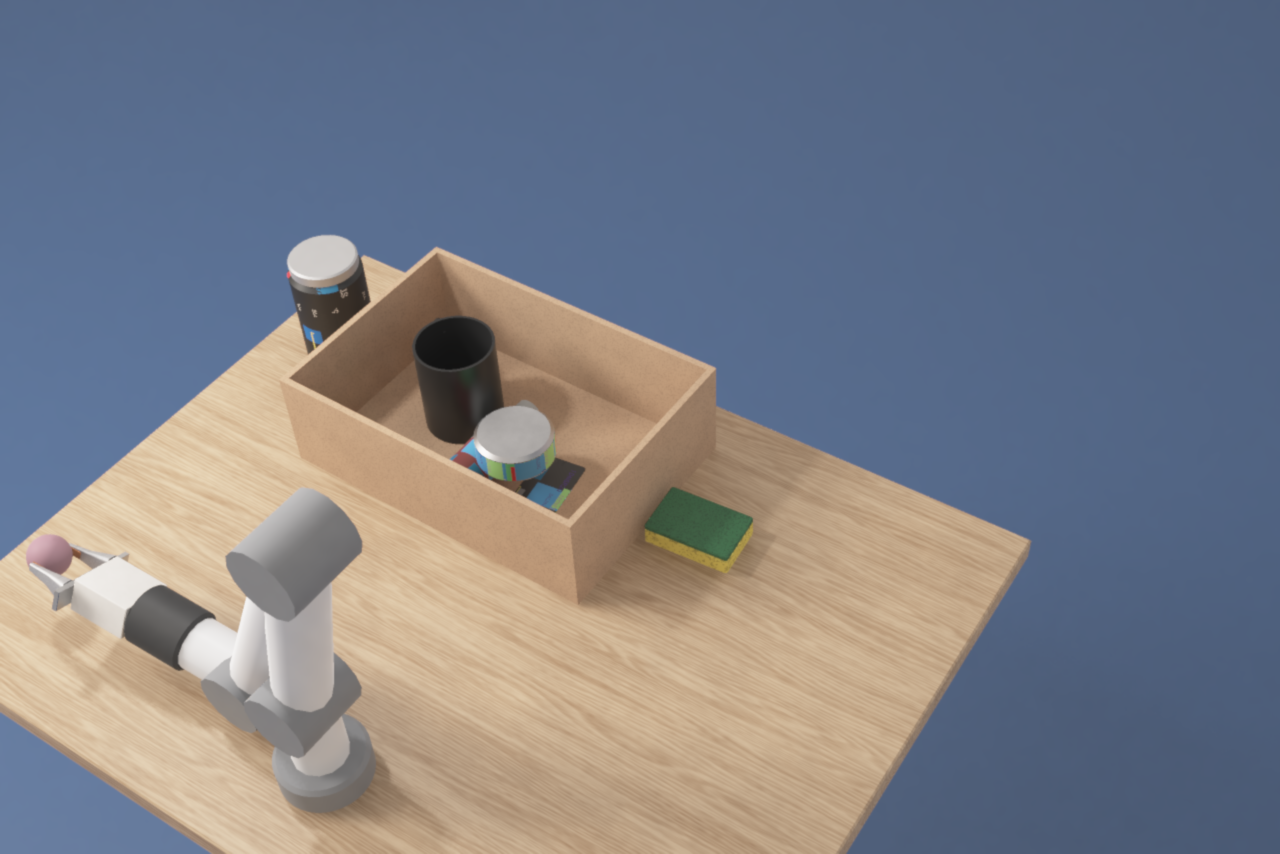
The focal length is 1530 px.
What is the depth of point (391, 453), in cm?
157.2
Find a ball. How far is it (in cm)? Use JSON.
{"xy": [50, 553], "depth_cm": 147.8}
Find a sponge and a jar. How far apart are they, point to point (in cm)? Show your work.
Sponge: at (699, 529), depth ≈ 157.3 cm
Jar: at (326, 286), depth ≈ 170.4 cm
Offset across the image ≈ 48.6 cm
Depth offset = 170.4 - 157.3 = 13.1 cm
Distance = √(offset across the image² + depth offset²) = √(48.6² + 13.1²) = 50.3 cm
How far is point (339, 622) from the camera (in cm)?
153.8
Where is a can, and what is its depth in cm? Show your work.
Position in the image: (515, 443)
Edge pixels: (475, 448), (555, 438)
Span in the image = √((555 - 475)² + (448 - 438)²) = 81 px
True span ≈ 8.3 cm
Depth = focal length · true span / span in the image = 1530 · 8.3 / 81 = 156.8 cm
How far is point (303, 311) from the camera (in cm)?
173.6
